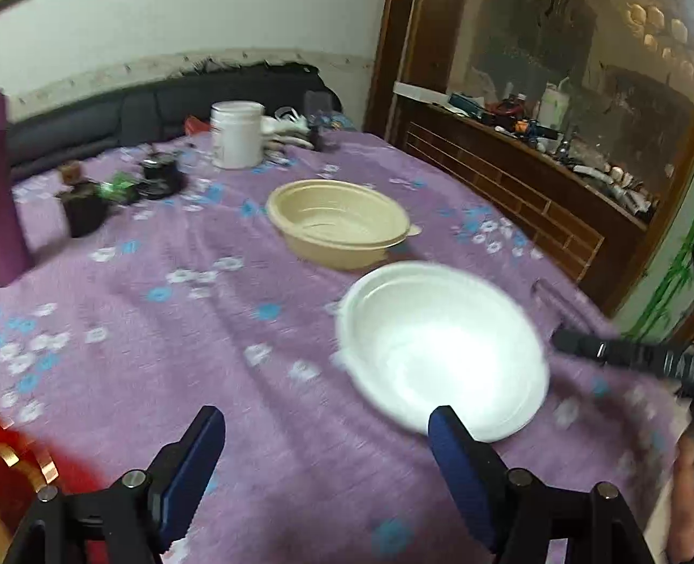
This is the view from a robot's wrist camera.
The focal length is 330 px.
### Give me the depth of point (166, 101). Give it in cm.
Looks like 114.1 cm.

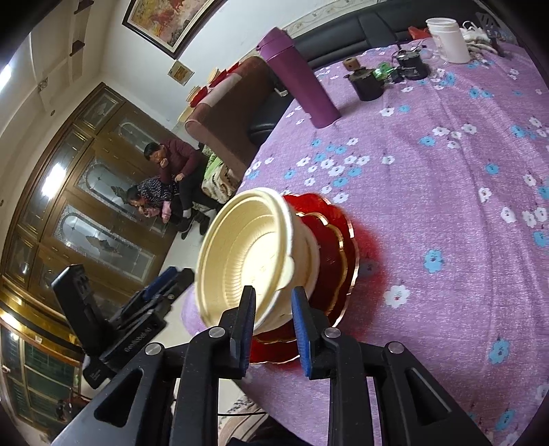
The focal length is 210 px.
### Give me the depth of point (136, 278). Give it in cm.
Looks like 259.2 cm.

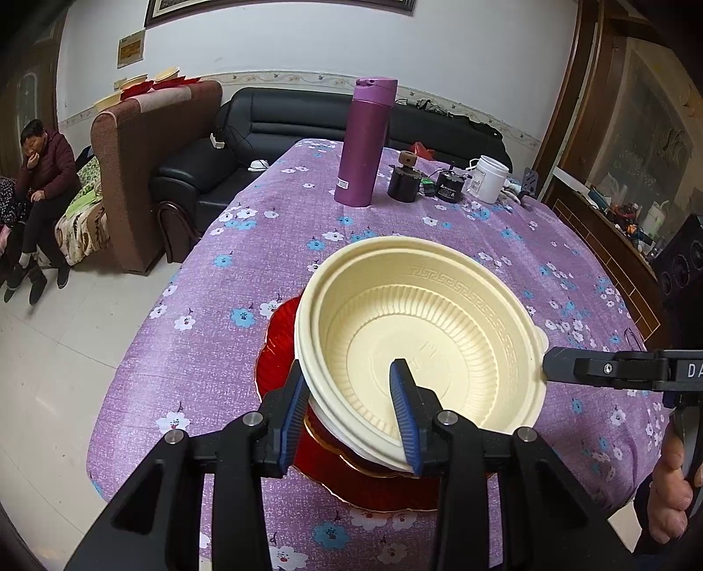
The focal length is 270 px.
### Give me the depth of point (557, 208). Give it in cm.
Looks like 120.2 cm.

